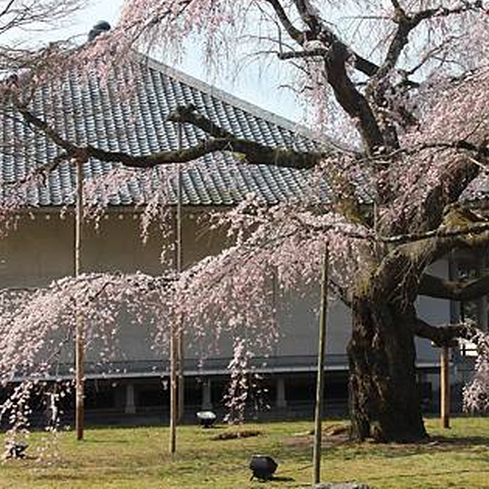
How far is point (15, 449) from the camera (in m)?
12.086
